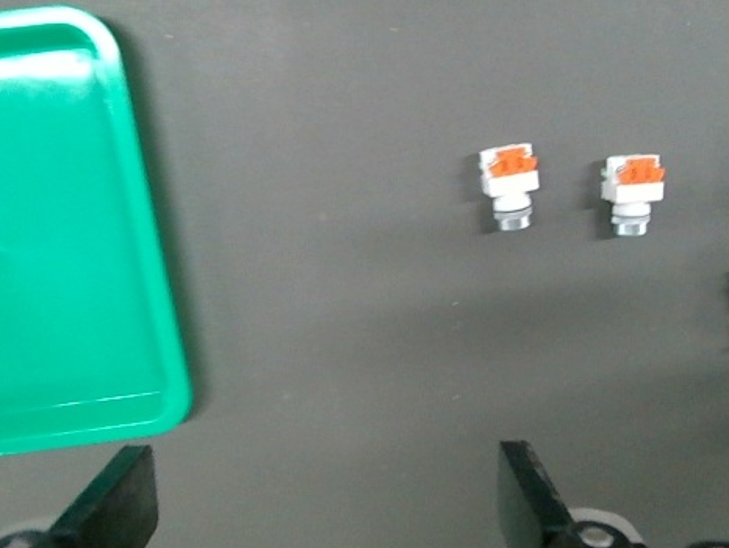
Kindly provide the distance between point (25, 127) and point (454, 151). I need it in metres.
approx. 0.330 m

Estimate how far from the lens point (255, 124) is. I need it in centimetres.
approx. 46.5 cm

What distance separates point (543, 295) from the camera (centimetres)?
approx. 51.5 cm

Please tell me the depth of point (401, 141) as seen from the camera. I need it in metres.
approx. 0.474 m

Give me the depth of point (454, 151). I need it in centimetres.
approx. 47.7 cm

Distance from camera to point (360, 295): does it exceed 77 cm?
no

